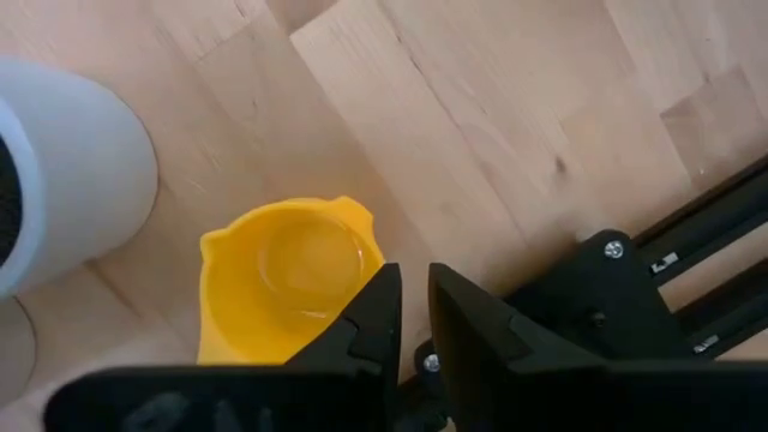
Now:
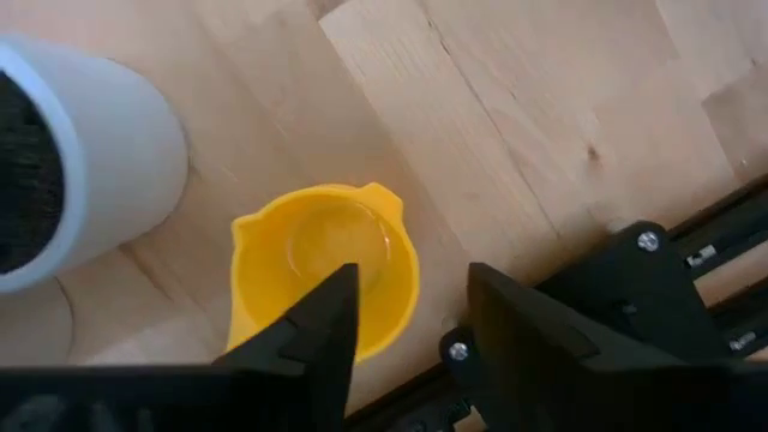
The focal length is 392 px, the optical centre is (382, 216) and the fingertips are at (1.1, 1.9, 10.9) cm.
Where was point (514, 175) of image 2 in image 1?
[486, 188]
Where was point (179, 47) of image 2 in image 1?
[148, 61]
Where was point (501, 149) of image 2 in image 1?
[472, 162]
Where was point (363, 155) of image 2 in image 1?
[334, 169]
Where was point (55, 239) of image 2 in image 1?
[13, 256]
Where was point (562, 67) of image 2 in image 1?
[528, 82]
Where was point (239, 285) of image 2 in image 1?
[208, 300]
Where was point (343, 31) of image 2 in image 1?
[315, 48]
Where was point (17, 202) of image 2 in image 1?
out of view
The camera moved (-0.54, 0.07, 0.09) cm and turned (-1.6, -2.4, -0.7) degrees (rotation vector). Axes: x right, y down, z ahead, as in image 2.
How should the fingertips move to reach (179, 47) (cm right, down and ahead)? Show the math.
Match in image 1: (148, 61)
Lens distortion: small
Corrected for the turn = (148, 61) rotated by (1.6, 2.4, 0.7) degrees = (169, 49)
Disparity in x = 169 − 179 = -10 px
Pixels from centre = 169 − 382 = -213 px
Depth = (focal length × move right − pixels from centre × move ahead) ÷ disparity = (392 × (-0.54) − (-213) × 0.09) ÷ (-10) = (-211.68 − (-19.17)) ÷ (-10) = -192.51 ÷ (-10) = 19.3 cm
Right of the camera = (x − centre x) × depth ÷ focal length = (179 − 382) × 19.3 ÷ 392 = -10.0 cm
Down from the camera = (y − centre y) × depth ÷ focal length = (47 − 216) × 19.3 ÷ 392 = -8.3 cm
From the fingertips = (right, down, depth) − fingertips = (-10.0, -8.3, 19.3) − (1.1, 1.9, 10.9) = (-11.1, -10.2, 8.4) cm
Between the fingers? no
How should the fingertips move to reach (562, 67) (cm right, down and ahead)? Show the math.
Match in image 1: (528, 82)
Lens distortion: small
Corrected for the turn = (528, 82) rotated by (1.6, 2.4, 0.7) degrees = (550, 69)
Disparity in x = 550 − 562 = -12 px
Pixels from centre = 550 − 382 = 168 px
Depth = (focal length × move right − pixels from centre × move ahead) ÷ disparity = (392 × (-0.54) − 168 × 0.09) ÷ (-12) = (-211.68 − 15.12) ÷ (-12) = -226.8 ÷ (-12) = 18.9 cm
Right of the camera = (x − centre x) × depth ÷ focal length = (562 − 382) × 18.9 ÷ 392 = 8.7 cm
Down from the camera = (y − centre y) × depth ÷ focal length = (67 − 216) × 18.9 ÷ 392 = -7.2 cm
From the fingertips = (right, down, depth) − fingertips = (8.7, -7.2, 18.9) − (1.1, 1.9, 10.9) = (7.6, -9.1, 8.0) cm
Between the fingers? no
